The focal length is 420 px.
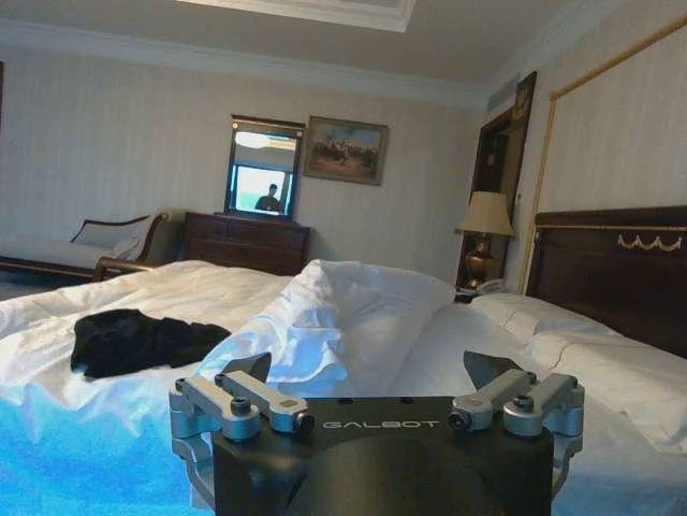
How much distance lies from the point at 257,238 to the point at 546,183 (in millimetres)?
2450

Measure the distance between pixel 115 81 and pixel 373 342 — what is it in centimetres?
446.7

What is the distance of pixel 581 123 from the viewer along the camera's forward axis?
2410mm

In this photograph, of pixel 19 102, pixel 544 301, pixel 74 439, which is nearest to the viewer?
pixel 74 439

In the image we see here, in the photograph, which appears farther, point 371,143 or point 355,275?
point 371,143

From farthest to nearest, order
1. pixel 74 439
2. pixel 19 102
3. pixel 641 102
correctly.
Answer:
pixel 19 102
pixel 641 102
pixel 74 439

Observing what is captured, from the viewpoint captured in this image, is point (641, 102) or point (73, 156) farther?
point (73, 156)

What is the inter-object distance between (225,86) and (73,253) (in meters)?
2.139

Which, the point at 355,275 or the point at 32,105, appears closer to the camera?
the point at 355,275

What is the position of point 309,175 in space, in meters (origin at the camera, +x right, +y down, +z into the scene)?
(-0.350, -0.891, 4.343)

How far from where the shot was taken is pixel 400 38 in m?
3.431

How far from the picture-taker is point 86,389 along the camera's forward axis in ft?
2.666

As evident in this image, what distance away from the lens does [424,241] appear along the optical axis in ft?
14.455

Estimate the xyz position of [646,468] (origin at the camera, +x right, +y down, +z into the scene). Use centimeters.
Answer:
(60.8, 41.2, 84.2)

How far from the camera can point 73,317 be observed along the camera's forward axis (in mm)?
1177

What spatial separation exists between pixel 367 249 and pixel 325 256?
440 mm

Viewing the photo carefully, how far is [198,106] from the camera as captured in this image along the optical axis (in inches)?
168.22

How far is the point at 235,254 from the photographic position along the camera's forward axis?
12.930 ft

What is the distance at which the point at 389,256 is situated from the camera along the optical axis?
174.01 inches

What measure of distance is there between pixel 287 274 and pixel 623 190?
9.033 ft

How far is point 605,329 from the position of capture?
5.949 ft

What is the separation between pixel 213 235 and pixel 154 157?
46.14 inches

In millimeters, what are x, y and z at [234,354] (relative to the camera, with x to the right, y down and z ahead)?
(-197, 164, 763)
